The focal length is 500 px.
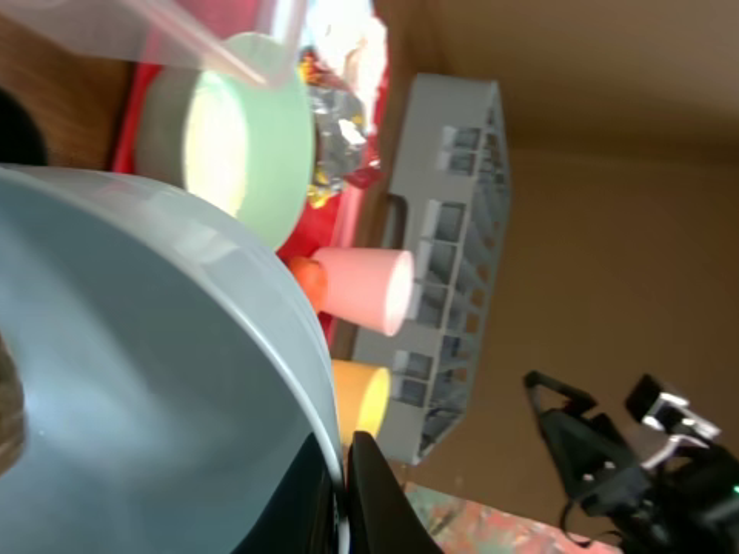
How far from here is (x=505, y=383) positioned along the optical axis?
1.04 meters

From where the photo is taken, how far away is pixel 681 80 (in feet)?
2.48

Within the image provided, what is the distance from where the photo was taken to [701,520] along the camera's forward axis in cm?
45.7

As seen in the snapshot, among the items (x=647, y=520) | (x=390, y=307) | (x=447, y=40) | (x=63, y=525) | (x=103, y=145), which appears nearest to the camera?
(x=63, y=525)

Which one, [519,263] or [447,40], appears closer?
[447,40]

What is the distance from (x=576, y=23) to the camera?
2.217ft

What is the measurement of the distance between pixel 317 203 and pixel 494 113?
39.4cm

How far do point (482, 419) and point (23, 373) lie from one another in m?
1.01

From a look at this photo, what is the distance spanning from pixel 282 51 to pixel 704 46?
723mm

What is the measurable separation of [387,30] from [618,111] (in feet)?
1.72

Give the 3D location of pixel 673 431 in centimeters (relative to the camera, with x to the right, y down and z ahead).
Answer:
(26.5, 13.5, 44.5)

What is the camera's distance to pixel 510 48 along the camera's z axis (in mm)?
748

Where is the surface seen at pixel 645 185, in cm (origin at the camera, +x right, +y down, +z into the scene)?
(53.7, -17.9, 99.6)

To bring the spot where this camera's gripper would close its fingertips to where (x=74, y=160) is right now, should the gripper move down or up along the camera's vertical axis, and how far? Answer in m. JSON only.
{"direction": "up", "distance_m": 0.086}

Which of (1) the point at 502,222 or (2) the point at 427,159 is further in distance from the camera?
(1) the point at 502,222

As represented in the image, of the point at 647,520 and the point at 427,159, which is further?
the point at 427,159

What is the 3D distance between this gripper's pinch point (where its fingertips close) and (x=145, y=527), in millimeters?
74

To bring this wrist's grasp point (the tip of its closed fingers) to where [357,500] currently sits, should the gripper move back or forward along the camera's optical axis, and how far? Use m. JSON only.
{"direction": "back", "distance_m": 0.028}

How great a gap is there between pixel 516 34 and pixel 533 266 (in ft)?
1.57

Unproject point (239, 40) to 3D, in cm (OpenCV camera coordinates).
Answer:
(-4.8, -8.6, 18.0)

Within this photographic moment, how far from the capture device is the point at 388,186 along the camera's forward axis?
0.62 metres

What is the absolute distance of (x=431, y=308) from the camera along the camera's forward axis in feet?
1.98

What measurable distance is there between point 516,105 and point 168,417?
0.89 m

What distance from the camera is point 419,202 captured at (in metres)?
0.61

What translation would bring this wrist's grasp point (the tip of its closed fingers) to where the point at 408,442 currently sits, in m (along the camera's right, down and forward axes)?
(0.051, 0.158, 0.487)

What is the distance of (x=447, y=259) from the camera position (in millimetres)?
602

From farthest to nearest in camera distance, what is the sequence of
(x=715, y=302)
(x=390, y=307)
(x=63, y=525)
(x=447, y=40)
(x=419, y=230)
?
(x=715, y=302)
(x=447, y=40)
(x=419, y=230)
(x=390, y=307)
(x=63, y=525)
